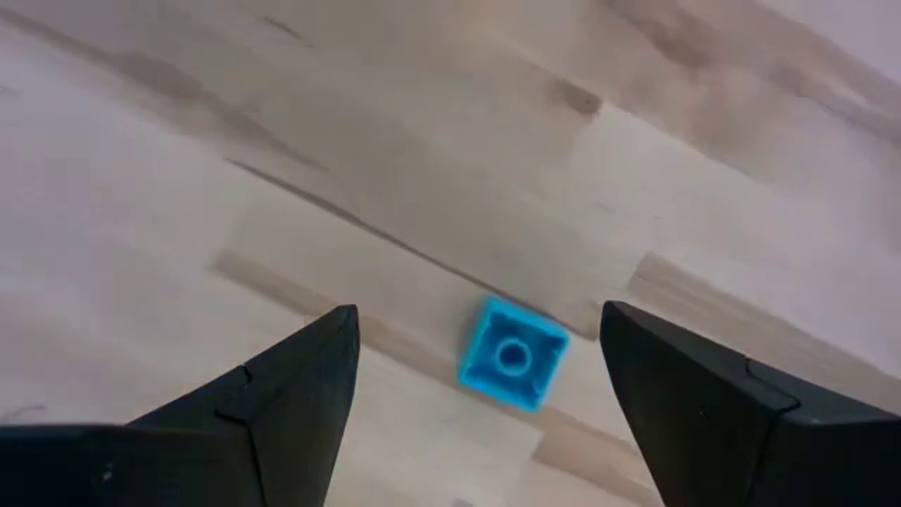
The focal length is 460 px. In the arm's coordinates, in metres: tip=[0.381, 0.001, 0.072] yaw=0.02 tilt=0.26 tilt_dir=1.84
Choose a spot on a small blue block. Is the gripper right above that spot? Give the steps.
Small blue block: at (513, 354)
Spot straight below the gripper: (486, 275)
Gap right in the image ≈ 0.009 m
Gap up in the image ≈ -0.026 m
Image right, in the arm's axes = (cos(yaw), sin(yaw)) = (cos(0.02), sin(0.02)) = (1.000, 0.020)
Image up, in the arm's axes = (-sin(yaw), cos(yaw)) = (-0.020, 1.000)
Move = gap right · image right + gap up · image up = 0.009 · (1.000, 0.020) + (-0.026) · (-0.020, 1.000) = (0.010, -0.026) m
Goal = tip + move = (0.381, 0.001) + (0.010, -0.026) = (0.391, -0.025) m
Distance to move = √(0.010² + (-0.026)²) = 0.028 m
Lined up (within 0.02 m)? 0.028 ≥ 0.02, so no
